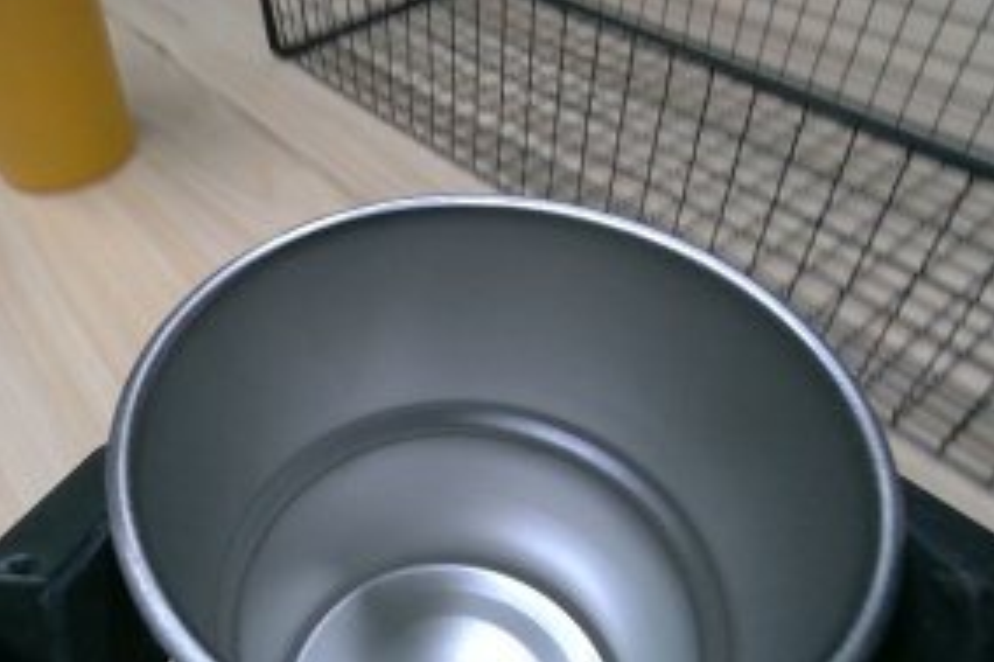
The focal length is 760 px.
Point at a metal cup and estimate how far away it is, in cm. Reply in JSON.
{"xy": [505, 492], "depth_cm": 11.6}
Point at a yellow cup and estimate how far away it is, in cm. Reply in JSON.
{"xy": [15, 47], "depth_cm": 26.6}
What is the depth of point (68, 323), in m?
0.262
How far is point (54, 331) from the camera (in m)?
0.260
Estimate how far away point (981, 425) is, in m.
0.208
